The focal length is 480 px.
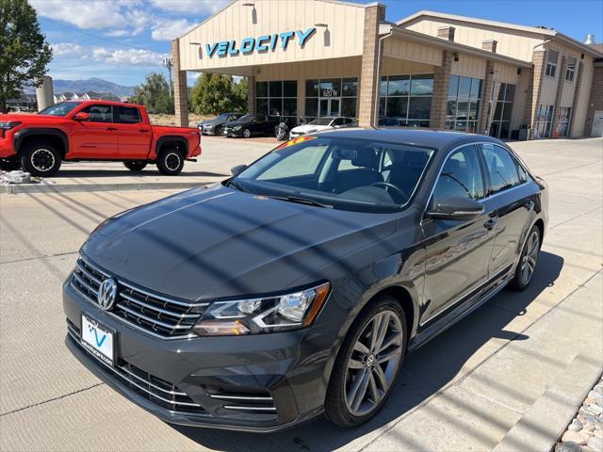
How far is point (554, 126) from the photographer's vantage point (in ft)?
117

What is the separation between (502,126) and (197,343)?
115 feet

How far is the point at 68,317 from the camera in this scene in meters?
2.81

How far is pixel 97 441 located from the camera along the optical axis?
98.0 inches

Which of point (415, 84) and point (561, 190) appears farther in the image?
point (415, 84)

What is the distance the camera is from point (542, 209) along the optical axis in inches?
201

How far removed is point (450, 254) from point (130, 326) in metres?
2.10

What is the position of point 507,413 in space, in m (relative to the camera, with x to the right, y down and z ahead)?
(1.27, 1.16, 2.95)

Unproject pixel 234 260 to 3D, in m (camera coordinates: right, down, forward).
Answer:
(-0.34, 0.17, 2.40)

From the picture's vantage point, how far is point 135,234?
2.80 meters

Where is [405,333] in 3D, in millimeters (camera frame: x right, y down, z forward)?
(634, 657, 2898)

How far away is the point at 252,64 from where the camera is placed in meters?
24.7

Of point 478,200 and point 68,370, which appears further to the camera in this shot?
point 478,200

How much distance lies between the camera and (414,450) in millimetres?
2545

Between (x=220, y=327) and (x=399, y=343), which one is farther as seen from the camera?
(x=399, y=343)

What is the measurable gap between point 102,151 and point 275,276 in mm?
9811

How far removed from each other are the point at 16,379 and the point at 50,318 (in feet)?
2.84

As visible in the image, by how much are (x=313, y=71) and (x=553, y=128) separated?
63.0 ft

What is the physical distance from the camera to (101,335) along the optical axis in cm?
245

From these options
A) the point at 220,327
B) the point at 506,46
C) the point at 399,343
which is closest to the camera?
the point at 220,327

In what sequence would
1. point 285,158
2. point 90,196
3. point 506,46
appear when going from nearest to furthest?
point 285,158
point 90,196
point 506,46

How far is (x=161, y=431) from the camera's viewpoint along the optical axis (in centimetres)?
261

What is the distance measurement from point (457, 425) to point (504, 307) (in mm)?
2147
